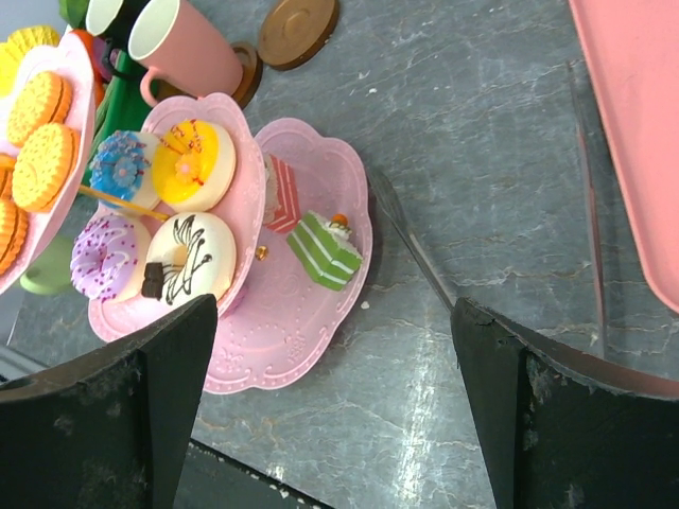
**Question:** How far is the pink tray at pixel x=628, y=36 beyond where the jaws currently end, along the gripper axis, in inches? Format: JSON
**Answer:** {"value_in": 8.1}

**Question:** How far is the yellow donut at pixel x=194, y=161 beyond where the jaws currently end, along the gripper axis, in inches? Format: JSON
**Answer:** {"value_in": 5.6}

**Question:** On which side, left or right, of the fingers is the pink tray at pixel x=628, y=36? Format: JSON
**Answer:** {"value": "right"}

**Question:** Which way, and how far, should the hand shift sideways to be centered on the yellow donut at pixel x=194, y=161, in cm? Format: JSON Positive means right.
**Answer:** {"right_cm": -9.1}

